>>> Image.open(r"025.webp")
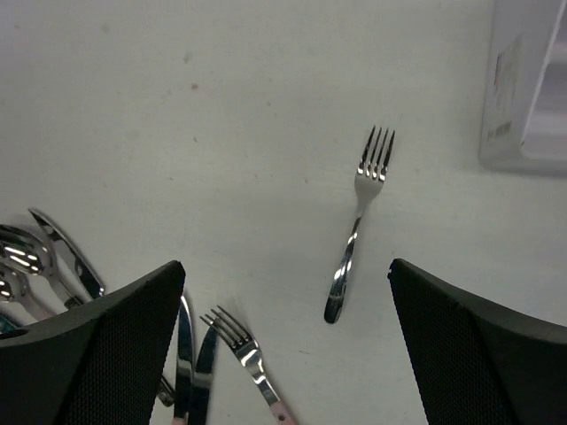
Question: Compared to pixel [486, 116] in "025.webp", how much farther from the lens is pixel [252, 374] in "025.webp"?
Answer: 4.3 centimeters

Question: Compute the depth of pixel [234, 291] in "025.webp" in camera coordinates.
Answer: 31.0 centimeters

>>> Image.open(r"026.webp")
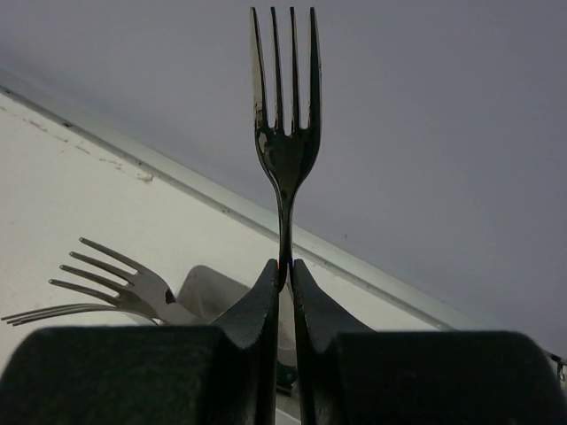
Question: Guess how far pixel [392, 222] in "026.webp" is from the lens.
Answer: 32.3 centimeters

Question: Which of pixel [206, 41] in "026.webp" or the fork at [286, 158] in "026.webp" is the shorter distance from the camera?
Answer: the fork at [286, 158] in "026.webp"

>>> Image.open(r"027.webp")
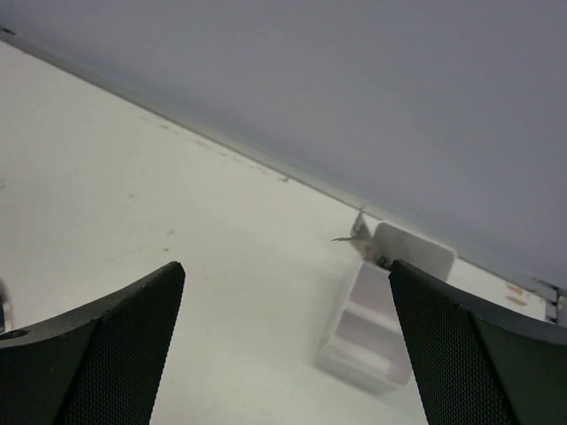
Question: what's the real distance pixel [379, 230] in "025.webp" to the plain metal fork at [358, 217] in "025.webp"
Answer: 2.0 centimeters

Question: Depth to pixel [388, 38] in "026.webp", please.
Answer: 20.6 centimeters

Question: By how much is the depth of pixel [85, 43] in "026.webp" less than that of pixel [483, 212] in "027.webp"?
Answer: 17.4 centimeters

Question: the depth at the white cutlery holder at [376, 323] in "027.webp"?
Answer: 37.7 centimeters

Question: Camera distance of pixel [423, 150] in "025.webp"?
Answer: 27.9 centimeters

